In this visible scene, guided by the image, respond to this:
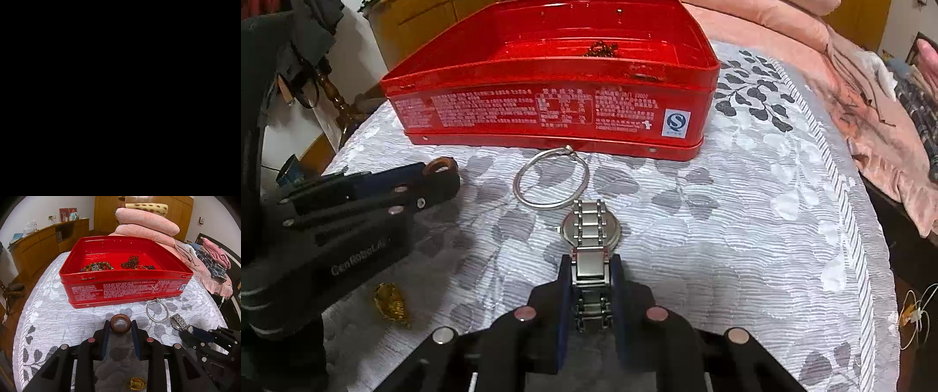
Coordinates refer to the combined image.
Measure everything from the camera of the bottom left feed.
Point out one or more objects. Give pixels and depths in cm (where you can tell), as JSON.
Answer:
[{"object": "wooden cabinet", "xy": [45, 243]}, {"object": "silver hoop", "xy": [157, 311]}, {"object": "red tin", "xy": [126, 289], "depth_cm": 13.6}, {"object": "brown wooden ring", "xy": [120, 323]}]

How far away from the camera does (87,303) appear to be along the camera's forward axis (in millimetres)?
140

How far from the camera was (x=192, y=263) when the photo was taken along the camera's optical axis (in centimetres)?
62.2

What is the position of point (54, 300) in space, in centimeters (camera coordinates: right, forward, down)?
(-13.1, 15.0, 0.4)

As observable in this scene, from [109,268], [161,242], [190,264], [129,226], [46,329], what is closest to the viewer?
[46,329]

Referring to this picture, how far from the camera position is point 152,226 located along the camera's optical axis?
63.6 cm

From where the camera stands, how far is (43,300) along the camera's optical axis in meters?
0.145

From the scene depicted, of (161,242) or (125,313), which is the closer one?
(125,313)

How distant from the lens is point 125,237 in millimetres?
266

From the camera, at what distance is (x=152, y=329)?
0.442ft

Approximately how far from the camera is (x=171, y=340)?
0.403 ft

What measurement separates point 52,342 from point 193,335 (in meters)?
0.215

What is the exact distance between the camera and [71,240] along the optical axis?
1.469 metres

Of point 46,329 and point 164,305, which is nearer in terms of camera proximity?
point 46,329

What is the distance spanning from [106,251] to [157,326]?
0.284m

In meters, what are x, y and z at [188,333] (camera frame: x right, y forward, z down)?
(0.107, 0.109, 0.055)

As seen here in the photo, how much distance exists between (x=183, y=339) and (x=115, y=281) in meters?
0.143

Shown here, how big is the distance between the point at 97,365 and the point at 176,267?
0.264 metres
